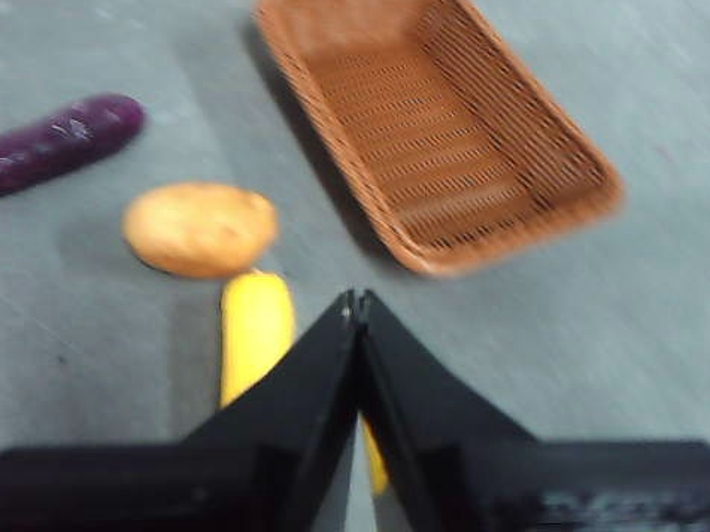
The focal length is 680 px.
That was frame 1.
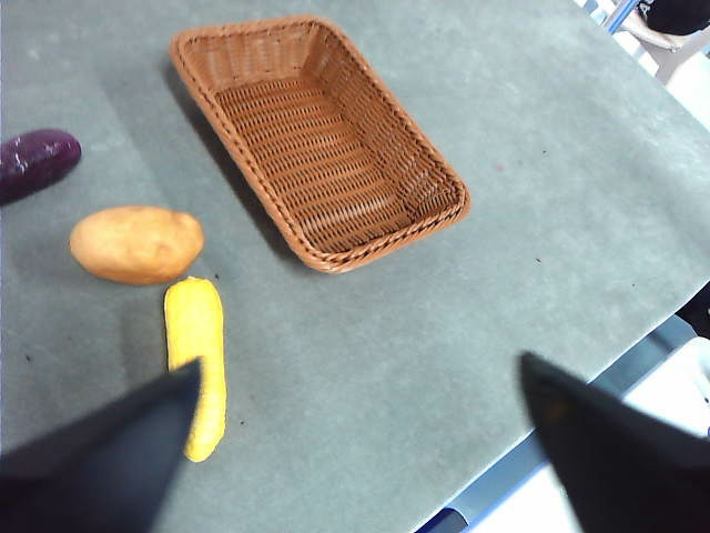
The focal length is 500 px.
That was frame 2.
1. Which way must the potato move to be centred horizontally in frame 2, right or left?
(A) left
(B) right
B
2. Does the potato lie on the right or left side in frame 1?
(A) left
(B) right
A
